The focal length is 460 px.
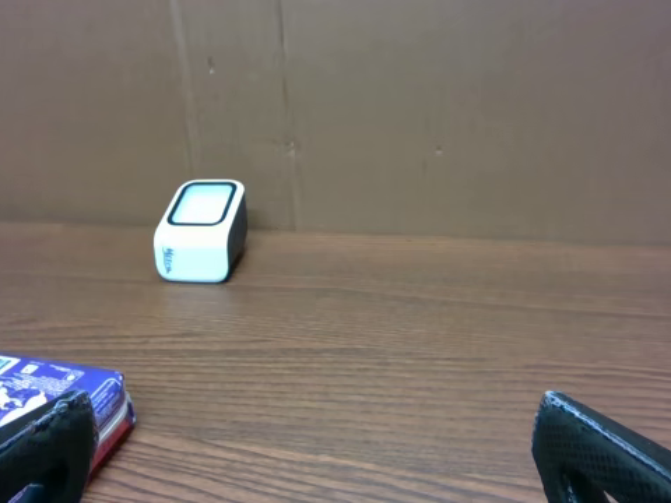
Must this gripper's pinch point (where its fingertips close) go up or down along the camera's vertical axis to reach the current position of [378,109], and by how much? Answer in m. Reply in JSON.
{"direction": "up", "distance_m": 0.214}

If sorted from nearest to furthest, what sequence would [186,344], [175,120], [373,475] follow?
[373,475] < [186,344] < [175,120]

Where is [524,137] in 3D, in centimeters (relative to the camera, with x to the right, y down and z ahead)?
(23.0, -13.9, 56.2)

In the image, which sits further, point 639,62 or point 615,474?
point 639,62

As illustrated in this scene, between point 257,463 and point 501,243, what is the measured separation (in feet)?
1.415

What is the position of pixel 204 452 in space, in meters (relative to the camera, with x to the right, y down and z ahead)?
(-0.091, 0.139, 0.309)

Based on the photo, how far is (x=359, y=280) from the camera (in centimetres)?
52.6

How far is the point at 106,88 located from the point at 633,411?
2.305 feet

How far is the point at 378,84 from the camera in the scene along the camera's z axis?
22.14 inches

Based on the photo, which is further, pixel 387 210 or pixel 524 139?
pixel 387 210

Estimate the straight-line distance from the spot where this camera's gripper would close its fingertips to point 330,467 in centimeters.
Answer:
23.1

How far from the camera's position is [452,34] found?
52.7cm

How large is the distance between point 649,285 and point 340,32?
44.8cm

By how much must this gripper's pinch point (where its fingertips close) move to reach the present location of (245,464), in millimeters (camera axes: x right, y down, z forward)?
(-55, 108, 205)

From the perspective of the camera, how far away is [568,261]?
0.554 m

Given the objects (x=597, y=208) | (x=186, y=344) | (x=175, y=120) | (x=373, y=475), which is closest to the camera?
(x=373, y=475)

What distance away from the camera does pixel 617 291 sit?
0.492 m

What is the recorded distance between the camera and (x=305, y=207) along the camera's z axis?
2.124 ft

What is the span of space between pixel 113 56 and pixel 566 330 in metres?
0.642

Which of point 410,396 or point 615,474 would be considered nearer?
point 615,474

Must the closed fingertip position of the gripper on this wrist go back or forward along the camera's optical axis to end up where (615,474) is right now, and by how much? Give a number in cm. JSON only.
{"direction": "back", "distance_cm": 2.3}

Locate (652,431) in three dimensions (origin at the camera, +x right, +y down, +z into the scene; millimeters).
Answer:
(219, 124, 324)

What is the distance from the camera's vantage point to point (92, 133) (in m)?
0.654

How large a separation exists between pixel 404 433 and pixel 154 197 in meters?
0.529

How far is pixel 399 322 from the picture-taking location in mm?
448

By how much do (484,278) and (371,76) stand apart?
10.99 inches

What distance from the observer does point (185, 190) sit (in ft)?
1.860
